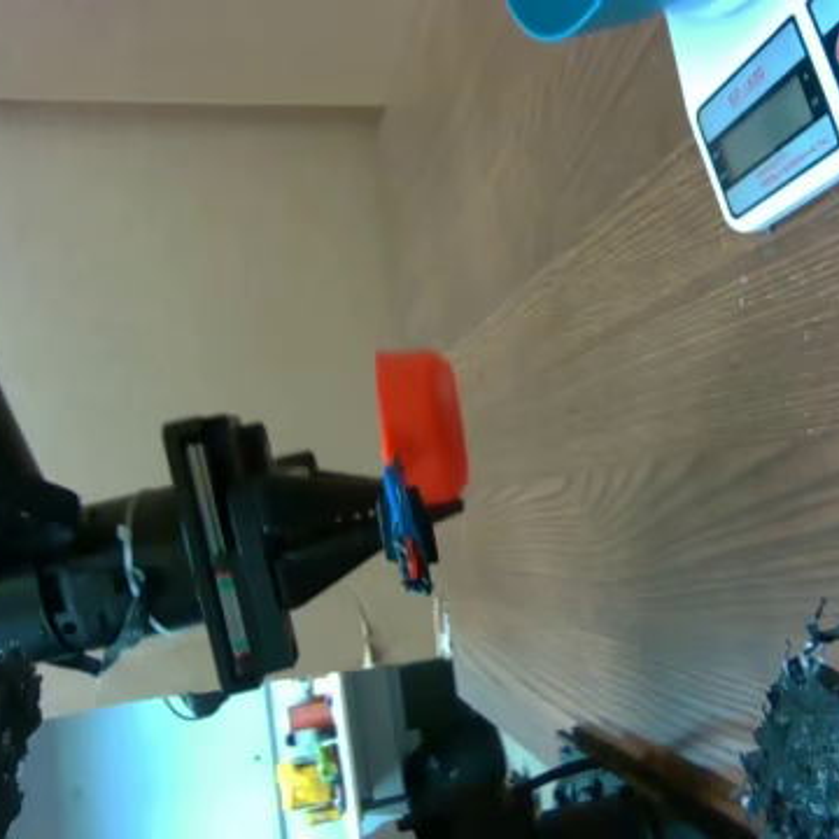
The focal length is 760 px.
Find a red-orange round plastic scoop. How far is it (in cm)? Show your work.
Pixel: (420, 418)
Opposite edges: (415, 352), (429, 505)
Size in the image = sqrt((429 - 415)**2 + (505 - 352)**2) = 154 px
Physical size ~ 5.7 cm
Depth = focal length * physical size / size in the image = 760 * 5.7 / 154 = 28.1 cm
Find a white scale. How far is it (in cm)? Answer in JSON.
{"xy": [819, 78], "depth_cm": 28.3}
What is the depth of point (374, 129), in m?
1.06
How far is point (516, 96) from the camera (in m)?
0.60
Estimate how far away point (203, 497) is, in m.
0.27
